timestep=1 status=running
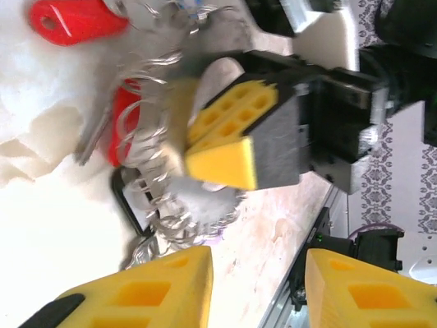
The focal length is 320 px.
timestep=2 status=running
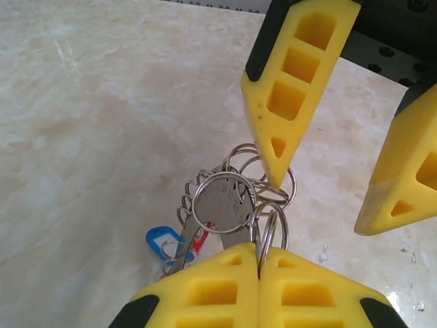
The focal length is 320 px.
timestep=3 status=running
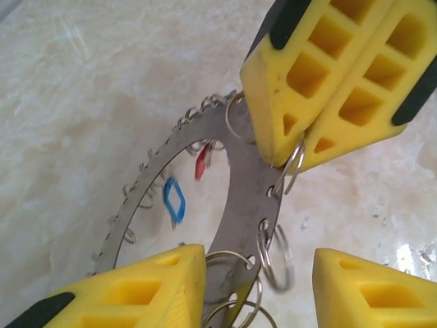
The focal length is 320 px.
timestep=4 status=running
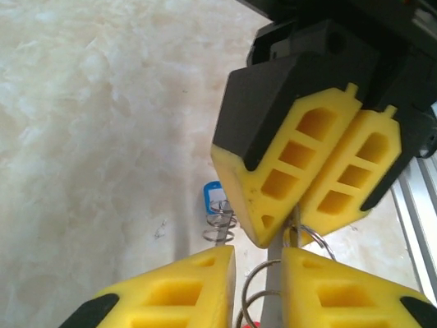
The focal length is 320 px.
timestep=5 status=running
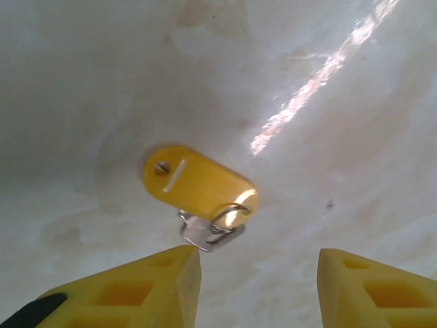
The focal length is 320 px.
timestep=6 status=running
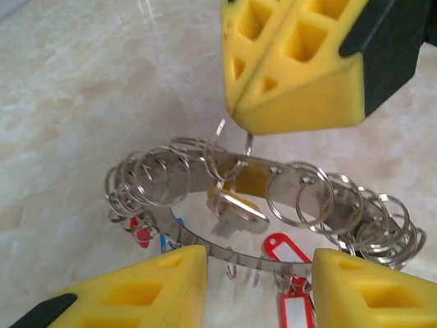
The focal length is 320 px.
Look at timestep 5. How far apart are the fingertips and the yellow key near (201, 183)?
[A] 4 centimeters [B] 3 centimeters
A
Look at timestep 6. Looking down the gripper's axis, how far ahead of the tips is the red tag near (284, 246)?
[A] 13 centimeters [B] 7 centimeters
A
